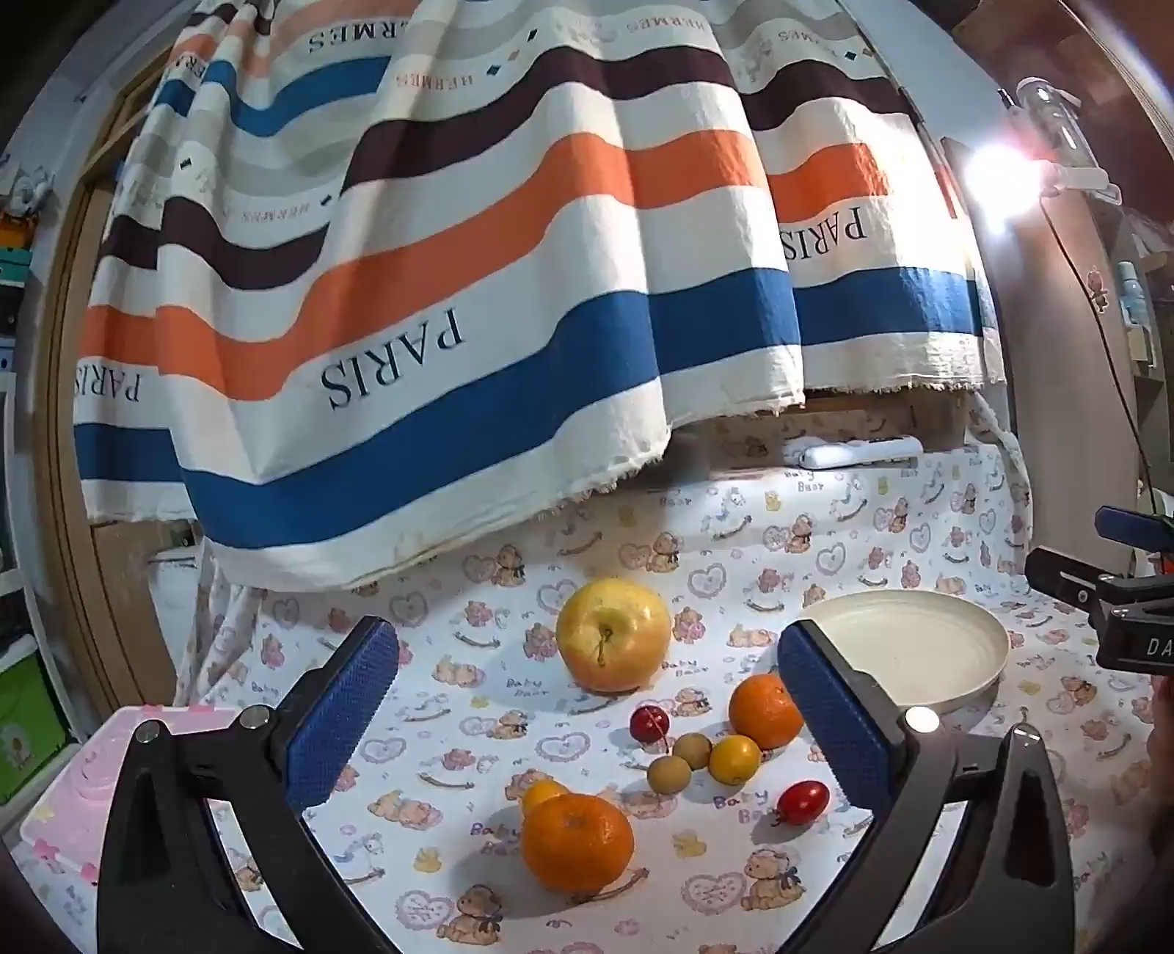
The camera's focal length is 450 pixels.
If this were one lens of a stereo pair, which would show the smaller disparity between left and right images: the mandarin located at (x=577, y=839) or the yellow apple?

the yellow apple

Of the mandarin located at (x=577, y=839) and the yellow apple, is the yellow apple the one that isn't nearer the camera?

yes

